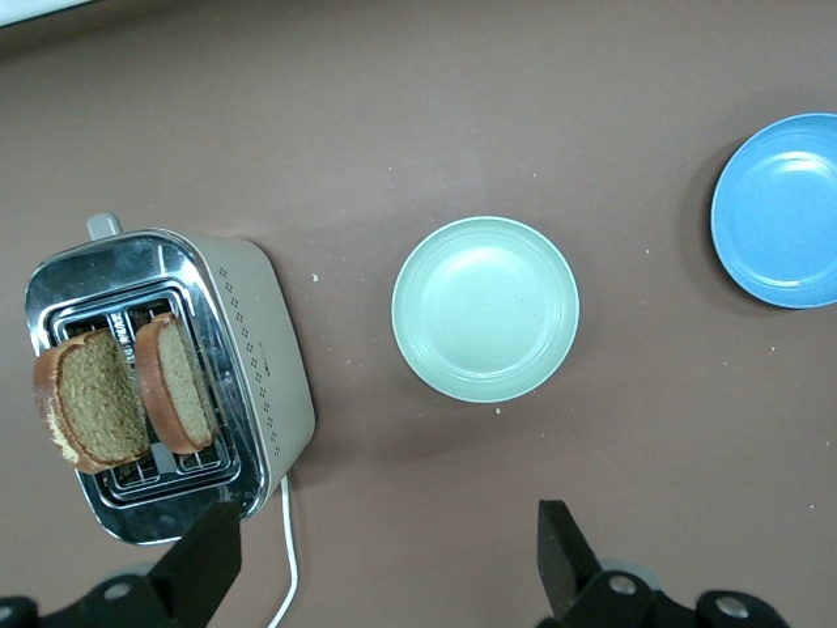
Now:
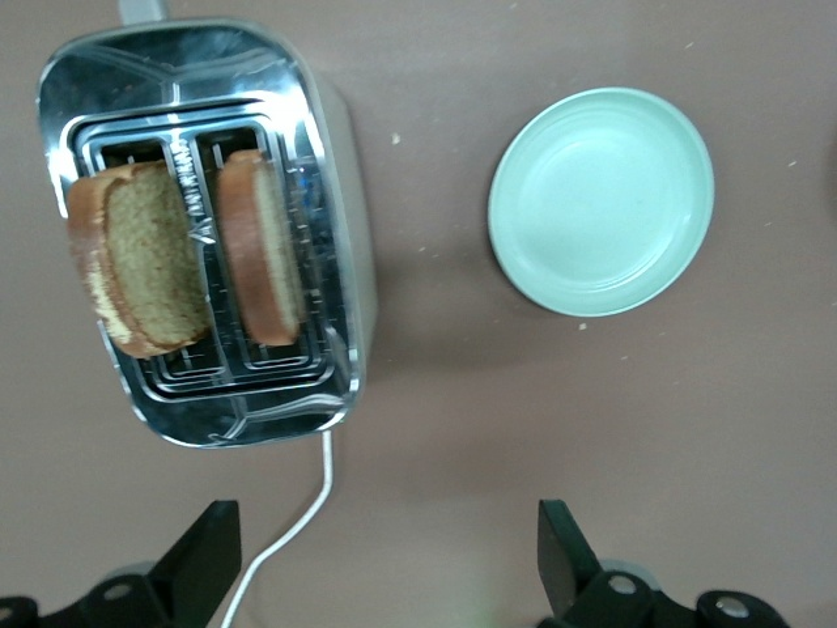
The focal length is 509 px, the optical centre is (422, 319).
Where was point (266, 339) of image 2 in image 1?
[175, 449]
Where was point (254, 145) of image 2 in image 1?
[169, 309]
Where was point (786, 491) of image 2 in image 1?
[738, 550]
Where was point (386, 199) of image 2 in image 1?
[314, 325]
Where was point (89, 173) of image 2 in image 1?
[57, 343]
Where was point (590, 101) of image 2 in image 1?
[459, 229]
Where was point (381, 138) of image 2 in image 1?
[304, 278]
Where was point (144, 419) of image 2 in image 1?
[101, 523]
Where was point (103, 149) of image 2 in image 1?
[67, 326]
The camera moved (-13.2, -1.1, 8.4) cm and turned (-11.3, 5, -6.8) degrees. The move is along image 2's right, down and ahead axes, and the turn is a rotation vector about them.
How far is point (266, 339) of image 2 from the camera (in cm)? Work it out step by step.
Match in image 1: (175, 449)
Lens distortion: small
Without the rotation = (175, 449) rotated by (11.3, -5, 6.8) degrees = (116, 317)
Shift in x = 116 - 266 = -150 px
Pixels from centre = 116 - 422 = -306 px
Depth = (focal length * move right - pixels from centre * move ahead) / shift = (509 * (-13.2) - (-306) * 8.4) / (-150) = (-6718.8 - (-2570.4)) / (-150) = -4148.4 / (-150) = 27.7 cm
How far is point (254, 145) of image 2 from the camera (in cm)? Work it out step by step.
Match in image 1: (169, 309)
Lens distortion: small
Without the rotation = (169, 309) rotated by (11.3, -5, 6.8) degrees = (111, 168)
Shift in x = 111 - 254 = -143 px
Pixels from centre = 111 - 422 = -311 px
Depth = (focal length * move right - pixels from centre * move ahead) / shift = (509 * (-13.2) - (-311) * 8.4) / (-143) = (-6718.8 - (-2612.4)) / (-143) = -4106.4 / (-143) = 28.7 cm
